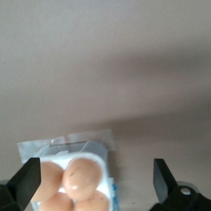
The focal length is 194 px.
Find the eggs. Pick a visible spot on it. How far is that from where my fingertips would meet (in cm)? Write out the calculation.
Where the fingertips would meet: at (98, 162), depth ≈ 16.4 cm
Eggs: at (81, 175), depth ≈ 20.8 cm
Forward = object depth - fingertip depth = 20.8 - 16.4 = 4.4 cm
Right of the fingertips ≈ -2.1 cm
Down from the fingertips ≈ 3.0 cm
Distance = √(forward² + right² + down²) = √(4.4² + (-2.1)² + 3.0²) = 5.7 cm
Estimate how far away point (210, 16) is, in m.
0.199
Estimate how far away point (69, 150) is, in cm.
23.8
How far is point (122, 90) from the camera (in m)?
0.228
